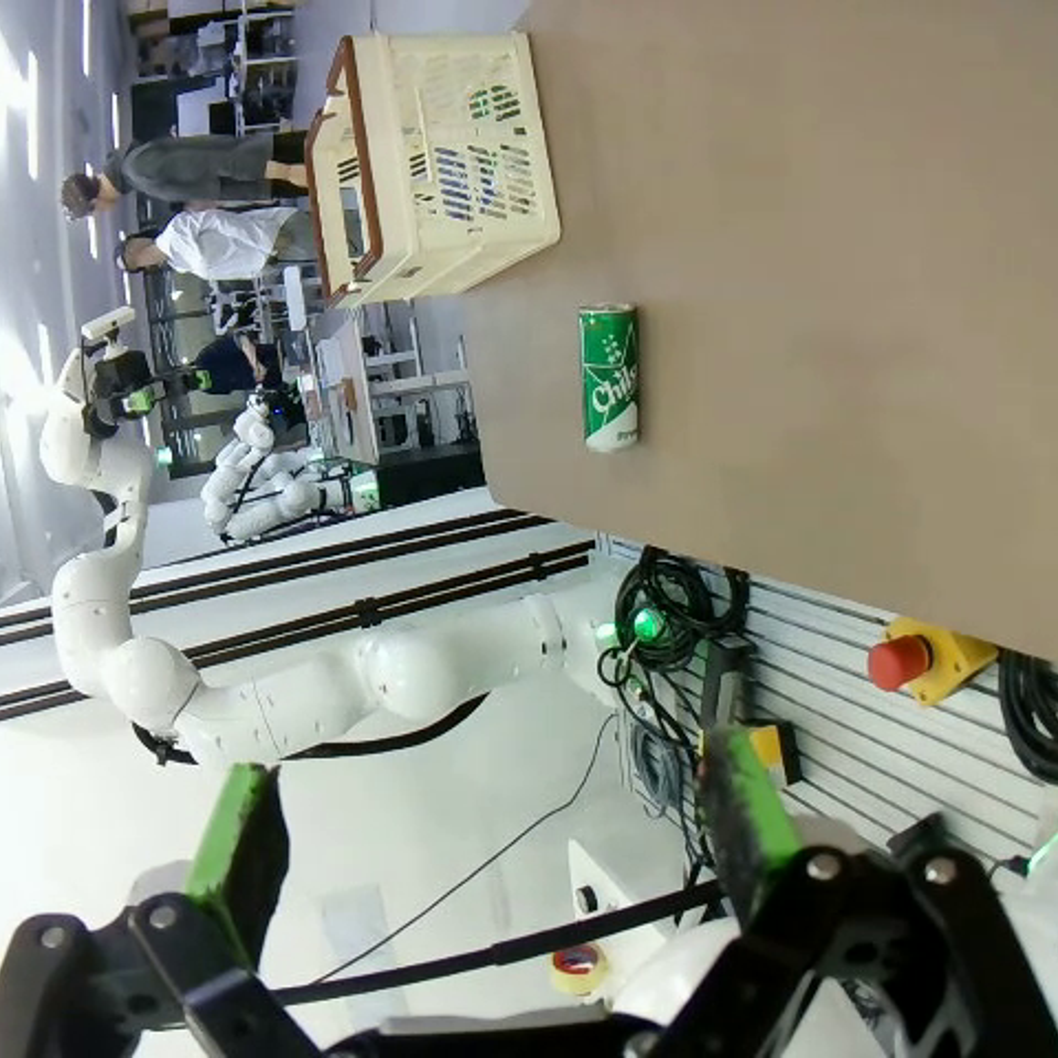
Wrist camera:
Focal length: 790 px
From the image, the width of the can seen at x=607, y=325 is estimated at 5.1cm.
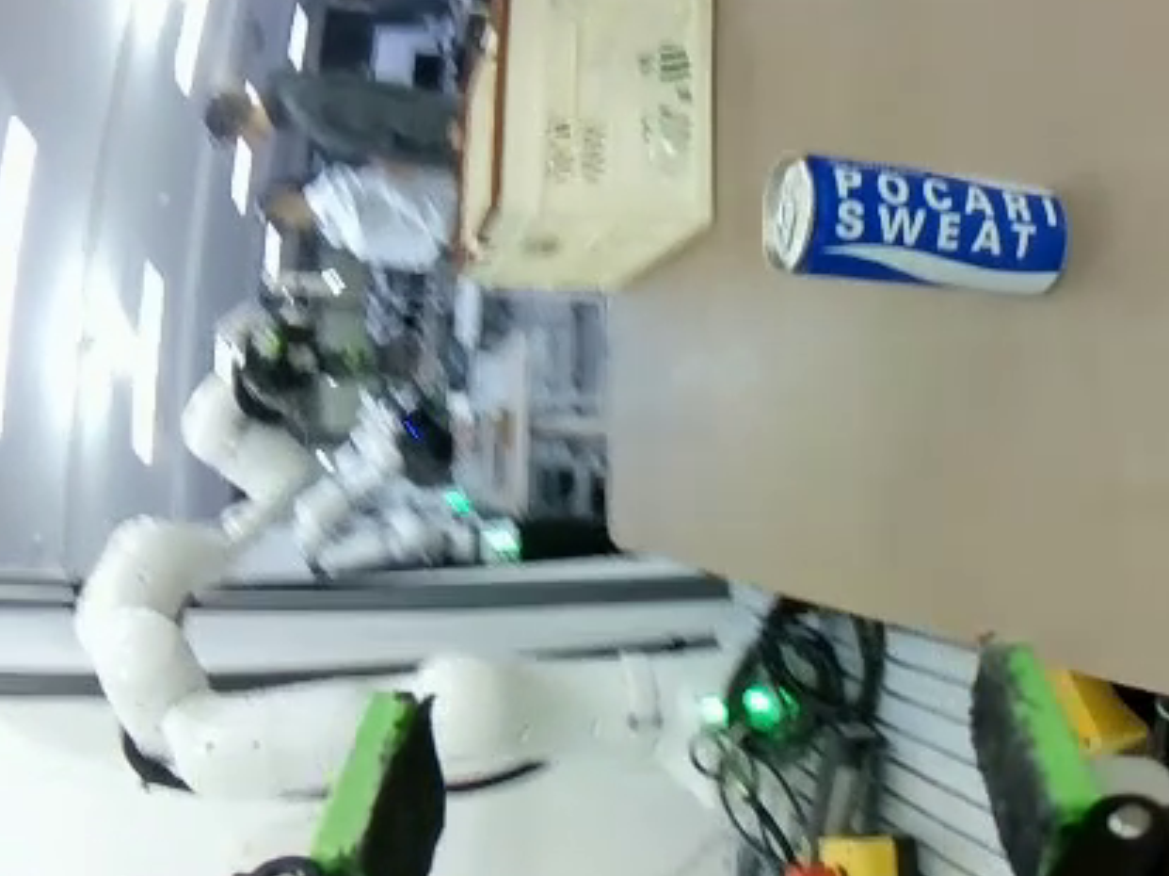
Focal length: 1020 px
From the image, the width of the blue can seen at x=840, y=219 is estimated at 4.9cm.
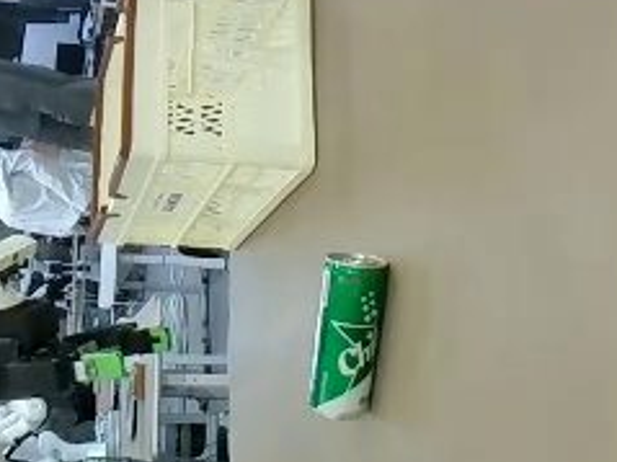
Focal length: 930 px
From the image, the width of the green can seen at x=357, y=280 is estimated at 5.2cm.
